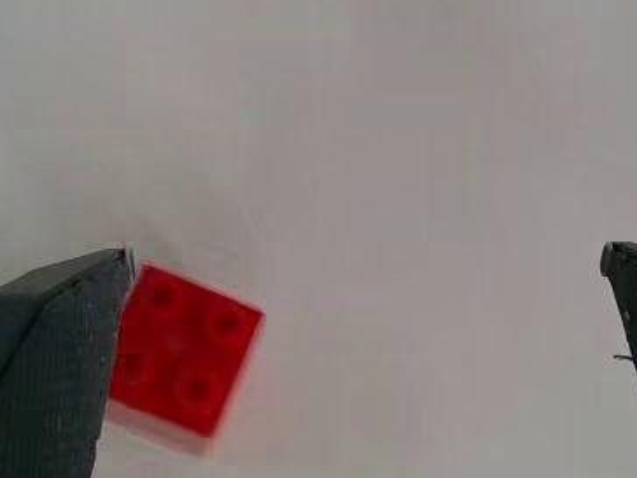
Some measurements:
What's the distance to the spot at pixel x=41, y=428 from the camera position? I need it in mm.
~74 mm
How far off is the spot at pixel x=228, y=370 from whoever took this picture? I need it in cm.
~17.1 cm
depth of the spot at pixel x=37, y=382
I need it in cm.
~7.4 cm
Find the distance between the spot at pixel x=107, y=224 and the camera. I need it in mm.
~197 mm
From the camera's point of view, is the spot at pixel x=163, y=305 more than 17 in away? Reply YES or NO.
NO
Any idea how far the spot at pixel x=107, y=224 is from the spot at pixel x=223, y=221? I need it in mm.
~33 mm
